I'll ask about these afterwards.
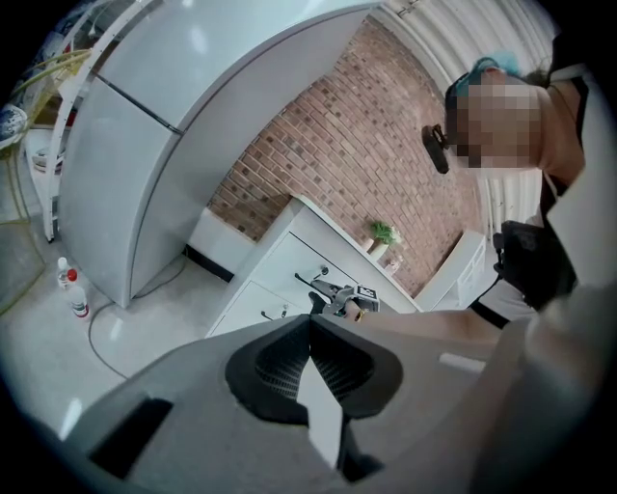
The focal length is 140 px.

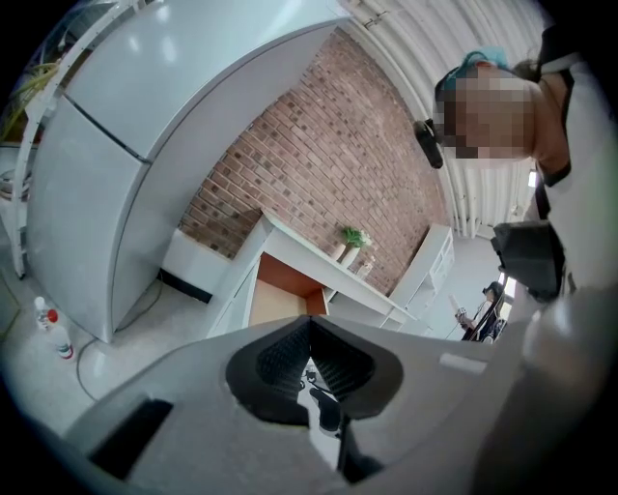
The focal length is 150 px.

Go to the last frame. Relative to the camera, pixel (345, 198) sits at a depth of 43.5 inches.
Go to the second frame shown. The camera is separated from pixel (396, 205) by 54.0 inches.
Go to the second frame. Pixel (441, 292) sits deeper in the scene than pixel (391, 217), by 25.1 inches.
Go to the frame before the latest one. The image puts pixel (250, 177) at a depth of 31.1 inches.
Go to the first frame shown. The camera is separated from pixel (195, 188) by 18.8 inches.
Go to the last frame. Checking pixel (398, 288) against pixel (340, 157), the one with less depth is pixel (340, 157).
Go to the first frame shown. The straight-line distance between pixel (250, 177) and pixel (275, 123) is 14.1 inches.
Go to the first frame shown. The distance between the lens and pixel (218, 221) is 32.0 inches.
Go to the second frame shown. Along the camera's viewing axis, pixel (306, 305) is 22.4 inches out.
